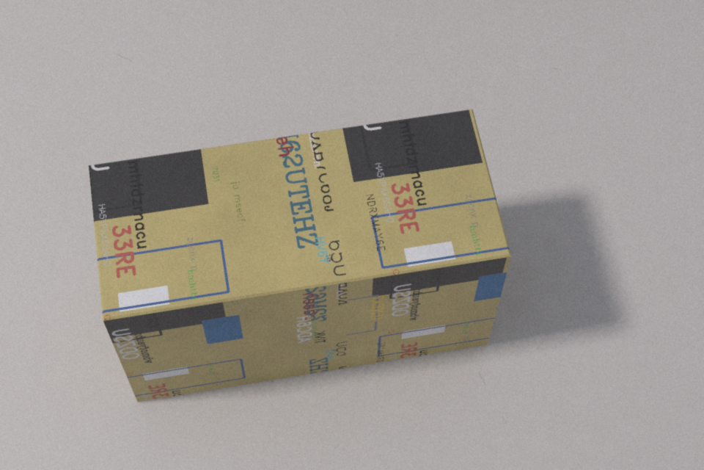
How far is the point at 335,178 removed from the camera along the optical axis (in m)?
0.492

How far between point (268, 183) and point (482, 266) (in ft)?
0.294

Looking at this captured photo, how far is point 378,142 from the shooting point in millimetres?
500

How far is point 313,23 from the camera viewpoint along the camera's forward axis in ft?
2.094

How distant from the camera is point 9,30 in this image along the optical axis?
24.99 inches

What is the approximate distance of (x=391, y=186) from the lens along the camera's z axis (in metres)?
0.491

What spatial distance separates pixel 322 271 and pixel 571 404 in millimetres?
142

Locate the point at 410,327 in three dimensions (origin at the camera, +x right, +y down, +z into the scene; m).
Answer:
(0.024, 0.039, 0.524)

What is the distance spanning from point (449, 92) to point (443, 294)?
0.153 m

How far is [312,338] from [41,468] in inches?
5.10

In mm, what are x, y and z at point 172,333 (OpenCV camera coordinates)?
(-70, 38, 486)

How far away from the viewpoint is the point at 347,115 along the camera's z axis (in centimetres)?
61.3

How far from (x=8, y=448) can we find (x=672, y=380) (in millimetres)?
290

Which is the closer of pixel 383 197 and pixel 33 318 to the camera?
pixel 383 197

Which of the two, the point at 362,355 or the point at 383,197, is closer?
the point at 383,197

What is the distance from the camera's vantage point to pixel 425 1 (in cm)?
64.5

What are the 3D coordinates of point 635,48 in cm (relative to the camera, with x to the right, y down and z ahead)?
(14.4, -9.5, 63.3)

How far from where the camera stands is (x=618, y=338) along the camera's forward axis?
560 mm

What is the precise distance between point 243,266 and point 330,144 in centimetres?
6.3

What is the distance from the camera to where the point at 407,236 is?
0.481 meters

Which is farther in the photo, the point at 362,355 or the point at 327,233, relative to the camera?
the point at 362,355
